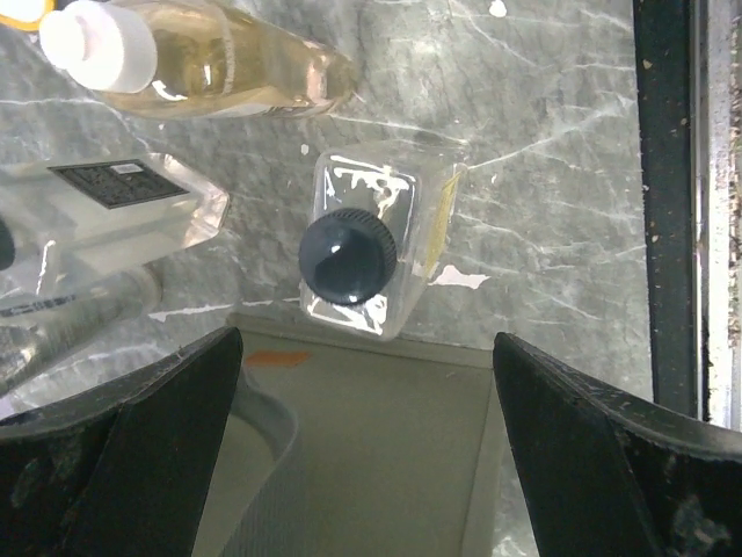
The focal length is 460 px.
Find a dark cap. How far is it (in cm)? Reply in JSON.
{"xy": [349, 248], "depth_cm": 16.0}
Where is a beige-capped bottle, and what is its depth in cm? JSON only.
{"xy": [164, 58], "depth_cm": 18.2}
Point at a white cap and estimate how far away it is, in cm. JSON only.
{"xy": [96, 41], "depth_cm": 16.1}
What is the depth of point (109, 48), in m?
0.16
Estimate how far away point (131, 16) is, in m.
0.17
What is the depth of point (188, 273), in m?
0.41
